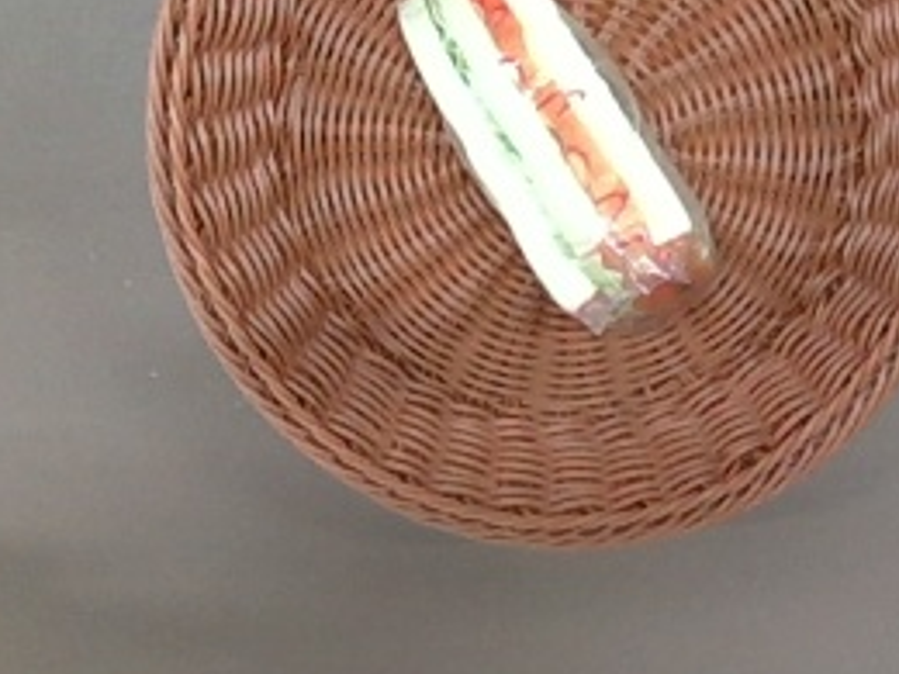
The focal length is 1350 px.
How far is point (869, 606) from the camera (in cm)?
58.3
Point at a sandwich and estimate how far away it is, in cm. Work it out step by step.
Position in the image: (551, 133)
Edges: (473, 169), (618, 81)
Size in pixels = √((618 - 473)² + (169 - 81)²) = 170 px
True size ≈ 5.3 cm
Distance from the camera = focal length × true size / size in pixels = 1350 × 5.3 / 170 = 42.1 cm
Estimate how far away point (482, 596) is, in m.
0.587
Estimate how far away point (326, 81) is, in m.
0.502
